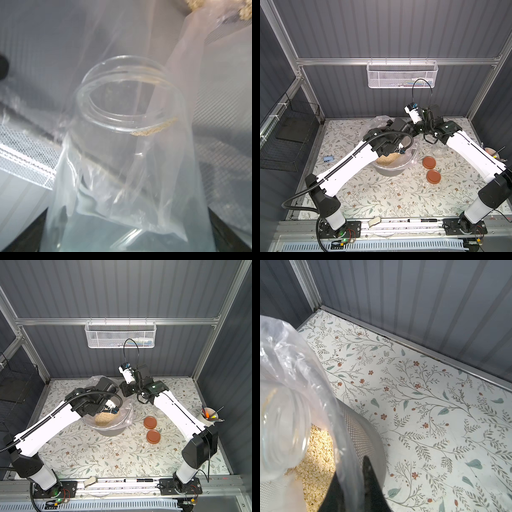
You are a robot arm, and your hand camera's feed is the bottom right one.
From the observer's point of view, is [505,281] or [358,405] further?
[358,405]

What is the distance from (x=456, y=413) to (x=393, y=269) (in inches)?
15.08

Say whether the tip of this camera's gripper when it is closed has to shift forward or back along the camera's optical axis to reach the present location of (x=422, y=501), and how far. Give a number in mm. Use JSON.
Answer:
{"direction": "forward", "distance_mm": 235}

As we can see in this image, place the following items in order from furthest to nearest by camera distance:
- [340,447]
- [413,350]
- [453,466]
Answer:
[413,350] → [453,466] → [340,447]

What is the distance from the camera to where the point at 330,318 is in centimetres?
59.0

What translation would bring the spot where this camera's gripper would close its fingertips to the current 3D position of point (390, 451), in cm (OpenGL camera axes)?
(2.8, -10.4, -27.4)

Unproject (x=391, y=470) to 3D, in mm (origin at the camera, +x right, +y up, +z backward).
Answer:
(10, -188, -350)

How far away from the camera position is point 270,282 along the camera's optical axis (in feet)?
1.466

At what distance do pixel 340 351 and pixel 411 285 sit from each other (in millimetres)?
294

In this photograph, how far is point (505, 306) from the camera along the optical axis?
0.331 metres

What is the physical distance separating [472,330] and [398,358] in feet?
0.645

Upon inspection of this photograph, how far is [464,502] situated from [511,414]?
0.748 ft

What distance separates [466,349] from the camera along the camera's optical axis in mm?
448

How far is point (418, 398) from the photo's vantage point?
432mm

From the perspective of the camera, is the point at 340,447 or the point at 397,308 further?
the point at 397,308

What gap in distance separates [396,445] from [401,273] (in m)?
0.407

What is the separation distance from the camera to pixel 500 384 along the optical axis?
45.3cm

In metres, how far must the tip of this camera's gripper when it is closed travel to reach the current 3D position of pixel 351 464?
0.025

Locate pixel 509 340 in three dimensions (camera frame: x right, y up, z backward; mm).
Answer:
(266, 95, -377)

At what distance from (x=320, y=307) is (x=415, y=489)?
760 mm

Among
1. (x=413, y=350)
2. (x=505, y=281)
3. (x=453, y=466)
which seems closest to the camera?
(x=505, y=281)

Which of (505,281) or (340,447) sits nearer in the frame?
(340,447)

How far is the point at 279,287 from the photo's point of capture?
479 millimetres

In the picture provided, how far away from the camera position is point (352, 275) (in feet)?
1.453

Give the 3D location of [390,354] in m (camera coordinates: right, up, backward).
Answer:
(0.010, 0.103, -0.502)

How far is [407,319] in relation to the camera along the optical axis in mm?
467

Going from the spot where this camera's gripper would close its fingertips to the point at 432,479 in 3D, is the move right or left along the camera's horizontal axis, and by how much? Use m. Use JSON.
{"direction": "right", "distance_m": 0.119}
